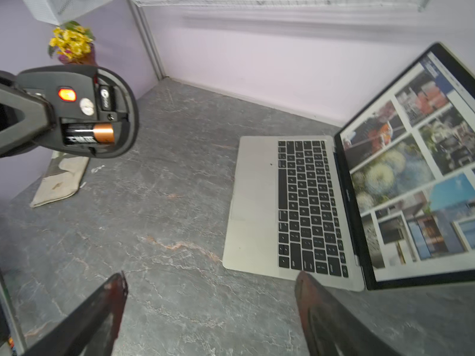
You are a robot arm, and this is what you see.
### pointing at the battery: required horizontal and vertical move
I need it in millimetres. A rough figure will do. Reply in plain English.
82 mm left and 50 mm up in the gripper's own frame.

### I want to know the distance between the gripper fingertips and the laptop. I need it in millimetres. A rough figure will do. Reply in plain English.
354 mm in a straight line.

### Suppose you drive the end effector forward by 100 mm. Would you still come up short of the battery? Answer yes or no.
no

